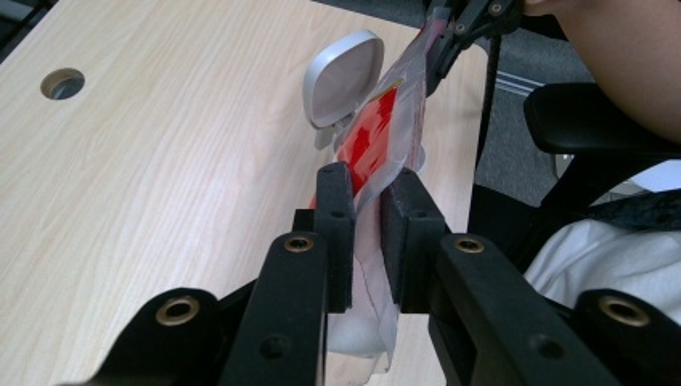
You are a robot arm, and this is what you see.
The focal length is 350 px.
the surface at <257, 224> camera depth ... 37.3 cm
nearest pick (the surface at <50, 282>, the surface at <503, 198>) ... the surface at <50, 282>
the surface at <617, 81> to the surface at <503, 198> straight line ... 19.8 cm
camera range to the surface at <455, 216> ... 39.5 cm
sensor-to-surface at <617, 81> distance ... 35.2 cm
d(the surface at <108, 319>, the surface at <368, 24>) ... 48.0 cm
